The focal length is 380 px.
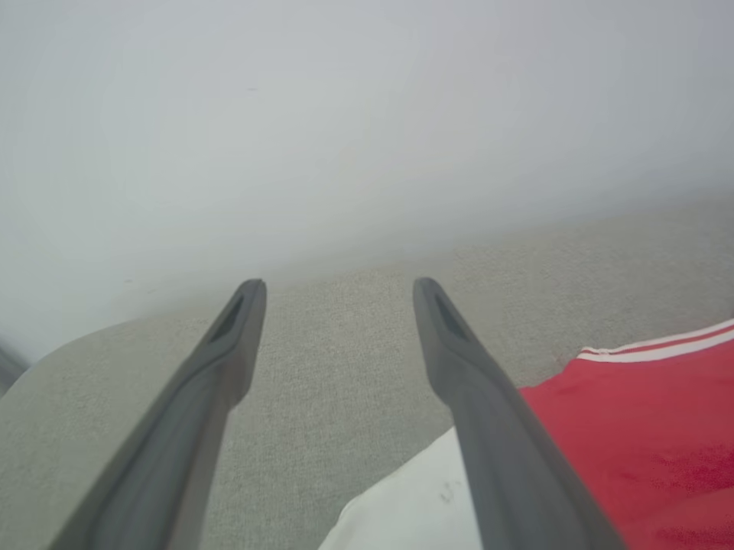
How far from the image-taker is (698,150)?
1.875ft

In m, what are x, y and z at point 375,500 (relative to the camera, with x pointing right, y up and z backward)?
(0.005, -0.125, -0.210)

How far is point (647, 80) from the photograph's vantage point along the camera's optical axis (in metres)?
0.494

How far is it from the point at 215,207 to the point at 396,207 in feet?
0.837

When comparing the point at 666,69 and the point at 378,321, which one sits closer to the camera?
the point at 378,321

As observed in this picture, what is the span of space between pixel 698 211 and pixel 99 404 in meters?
0.612

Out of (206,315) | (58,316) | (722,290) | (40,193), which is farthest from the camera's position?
(58,316)

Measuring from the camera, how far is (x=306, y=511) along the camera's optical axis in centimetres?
21.1

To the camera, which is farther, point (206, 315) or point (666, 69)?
point (666, 69)

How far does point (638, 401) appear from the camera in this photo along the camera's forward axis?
223mm

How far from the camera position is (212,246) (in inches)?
21.23

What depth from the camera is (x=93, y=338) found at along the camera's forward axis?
1.261ft

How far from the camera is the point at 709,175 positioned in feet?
1.977

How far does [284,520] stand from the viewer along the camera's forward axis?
8.17 inches

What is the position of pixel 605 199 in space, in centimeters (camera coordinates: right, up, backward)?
(38.2, 12.1, -59.9)

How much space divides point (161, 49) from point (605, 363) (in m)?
0.509

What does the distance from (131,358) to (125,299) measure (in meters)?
0.289

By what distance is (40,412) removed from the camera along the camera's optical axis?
303 millimetres

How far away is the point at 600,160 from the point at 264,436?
1.930 feet

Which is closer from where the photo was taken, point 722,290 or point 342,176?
point 722,290

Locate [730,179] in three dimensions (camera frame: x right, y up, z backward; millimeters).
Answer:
(614, 162, -615)

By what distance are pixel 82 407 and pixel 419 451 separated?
27.5 cm

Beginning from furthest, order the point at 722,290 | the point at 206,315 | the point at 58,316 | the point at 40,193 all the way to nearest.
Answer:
the point at 58,316, the point at 40,193, the point at 206,315, the point at 722,290
